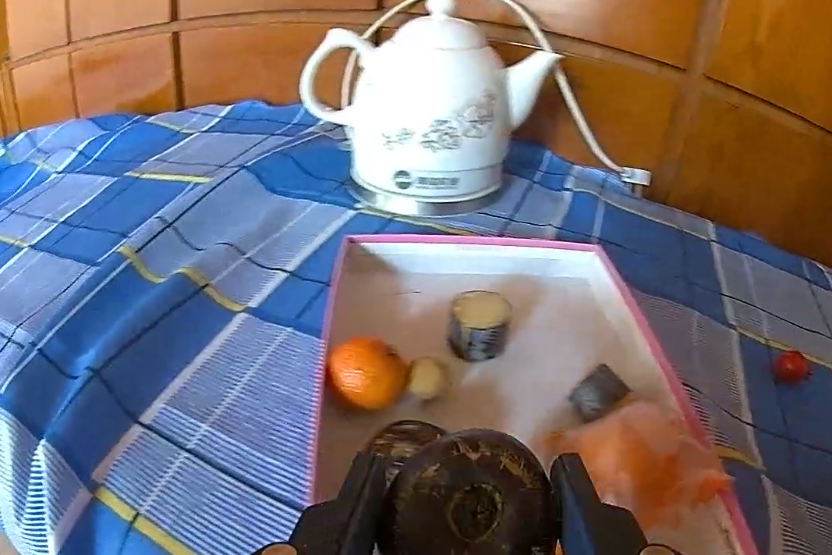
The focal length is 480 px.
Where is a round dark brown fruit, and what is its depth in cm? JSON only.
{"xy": [471, 521], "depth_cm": 10.1}
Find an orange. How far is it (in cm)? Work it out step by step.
Pixel: (367, 373)
Edges: (339, 344), (395, 400)
Apparent size = sqrt((395 - 339)^2 + (400 - 344)^2) = 79 px
Physical size ≈ 3.9 cm
Depth = focal length * physical size / apparent size = 480 * 3.9 / 79 = 23.7 cm
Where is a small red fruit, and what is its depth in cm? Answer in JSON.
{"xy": [791, 366], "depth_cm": 31.0}
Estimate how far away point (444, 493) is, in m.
0.103
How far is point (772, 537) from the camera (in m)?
0.200
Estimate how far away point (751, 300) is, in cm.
39.4
